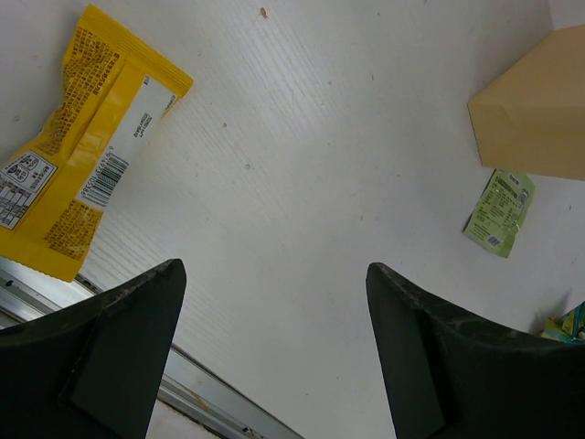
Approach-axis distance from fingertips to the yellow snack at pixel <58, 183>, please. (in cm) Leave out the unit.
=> 4.8
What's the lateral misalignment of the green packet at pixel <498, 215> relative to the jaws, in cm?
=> right: 25.6
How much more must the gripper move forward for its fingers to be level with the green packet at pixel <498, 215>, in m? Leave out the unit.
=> 0.194
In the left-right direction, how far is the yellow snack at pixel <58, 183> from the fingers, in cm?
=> left: 11.1
